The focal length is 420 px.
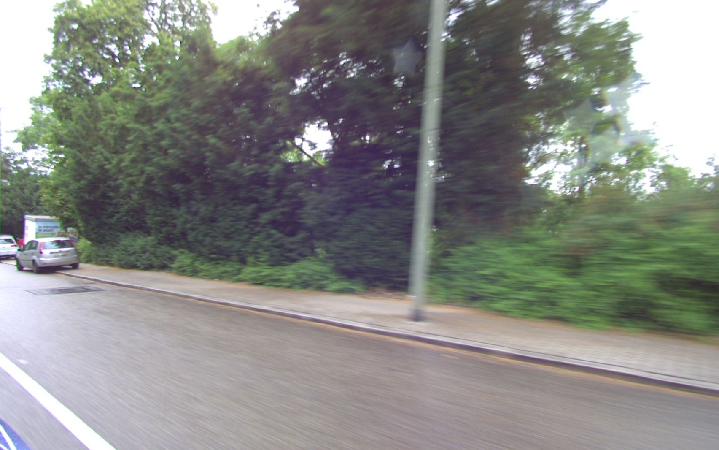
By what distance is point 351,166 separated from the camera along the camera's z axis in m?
9.98

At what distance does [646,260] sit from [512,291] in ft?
6.74

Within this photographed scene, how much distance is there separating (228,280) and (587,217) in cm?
993

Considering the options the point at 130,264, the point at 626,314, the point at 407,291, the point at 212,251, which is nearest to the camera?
the point at 626,314

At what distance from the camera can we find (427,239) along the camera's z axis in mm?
7122

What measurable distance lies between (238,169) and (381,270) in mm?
5436

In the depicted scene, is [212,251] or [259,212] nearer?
[259,212]

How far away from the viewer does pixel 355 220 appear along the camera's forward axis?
384 inches

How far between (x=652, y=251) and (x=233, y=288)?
9.38 metres

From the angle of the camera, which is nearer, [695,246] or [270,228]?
[695,246]

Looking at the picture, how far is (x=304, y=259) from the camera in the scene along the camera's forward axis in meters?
11.1

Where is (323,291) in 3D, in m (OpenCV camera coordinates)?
(-0.91, 1.62, 10.50)

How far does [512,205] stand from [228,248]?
27.6 ft

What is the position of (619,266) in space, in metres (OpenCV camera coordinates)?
(4.06, 0.64, 6.79)

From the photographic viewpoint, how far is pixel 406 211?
915 centimetres

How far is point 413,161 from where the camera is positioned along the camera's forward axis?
29.5ft

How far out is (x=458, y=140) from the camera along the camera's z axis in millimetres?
8448

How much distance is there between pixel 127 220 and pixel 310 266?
39.2ft

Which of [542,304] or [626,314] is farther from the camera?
[542,304]

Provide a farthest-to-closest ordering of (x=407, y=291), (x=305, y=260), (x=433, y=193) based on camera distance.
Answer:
1. (x=305, y=260)
2. (x=407, y=291)
3. (x=433, y=193)

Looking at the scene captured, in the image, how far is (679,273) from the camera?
6.25 m

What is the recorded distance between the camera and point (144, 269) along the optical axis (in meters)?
17.2

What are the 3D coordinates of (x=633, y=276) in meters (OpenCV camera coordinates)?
(4.01, 0.74, 6.38)
